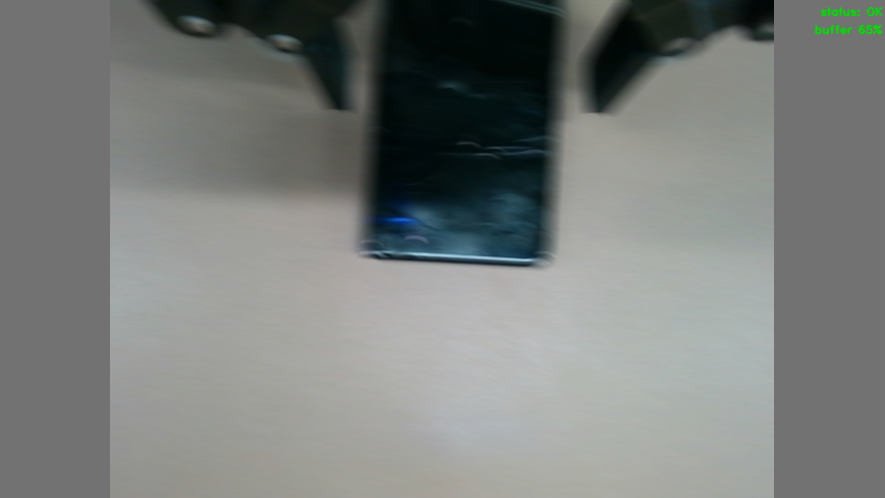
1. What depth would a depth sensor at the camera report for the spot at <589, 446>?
The spot at <589, 446> lies at roughly 16.9 centimeters from the camera.
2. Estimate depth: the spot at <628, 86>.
The depth of the spot at <628, 86> is 12.7 centimeters.
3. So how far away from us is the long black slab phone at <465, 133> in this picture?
Seen from the camera, the long black slab phone at <465, 133> lies at a depth of 15.4 centimeters.
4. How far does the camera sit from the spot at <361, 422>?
Measured from the camera, the spot at <361, 422> is 16.0 centimeters away.
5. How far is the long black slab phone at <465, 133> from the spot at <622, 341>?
The estimated distance from the spot at <622, 341> to the long black slab phone at <465, 133> is 11.0 centimeters.
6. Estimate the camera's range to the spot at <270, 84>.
The camera depth at the spot at <270, 84> is 15.7 centimeters.
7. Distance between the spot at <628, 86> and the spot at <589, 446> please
Measured in 3D, the distance from the spot at <628, 86> to the spot at <589, 446> is 14.3 centimeters.
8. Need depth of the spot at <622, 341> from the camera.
As far as I can tell, the spot at <622, 341> is 17.1 centimeters from the camera.
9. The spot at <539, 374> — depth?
The spot at <539, 374> sits 16.7 centimeters from the camera.
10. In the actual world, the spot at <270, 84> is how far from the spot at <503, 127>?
Going straight from the spot at <270, 84> to the spot at <503, 127> covers 9.3 centimeters.
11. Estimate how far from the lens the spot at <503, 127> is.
Relative to the camera, the spot at <503, 127> sits at a depth of 15.6 centimeters.
